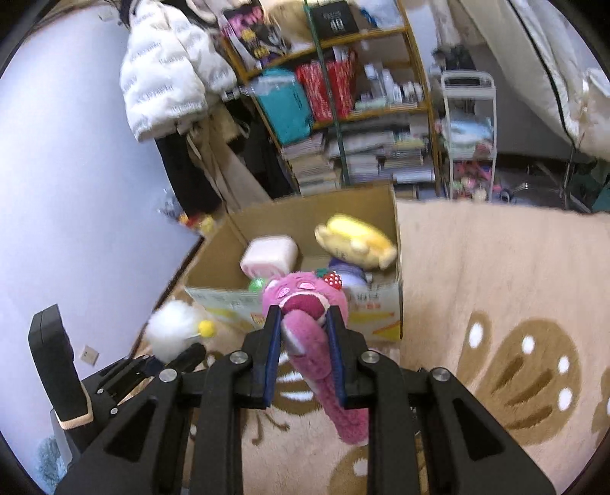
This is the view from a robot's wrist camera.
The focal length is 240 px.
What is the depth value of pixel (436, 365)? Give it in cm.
~20 centimetres

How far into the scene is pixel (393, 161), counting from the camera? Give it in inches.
~37 inches

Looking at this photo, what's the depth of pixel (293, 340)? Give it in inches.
~4 inches

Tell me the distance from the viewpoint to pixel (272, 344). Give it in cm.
~9 centimetres

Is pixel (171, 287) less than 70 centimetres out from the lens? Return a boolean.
False

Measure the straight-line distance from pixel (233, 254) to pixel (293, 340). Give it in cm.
~27 centimetres

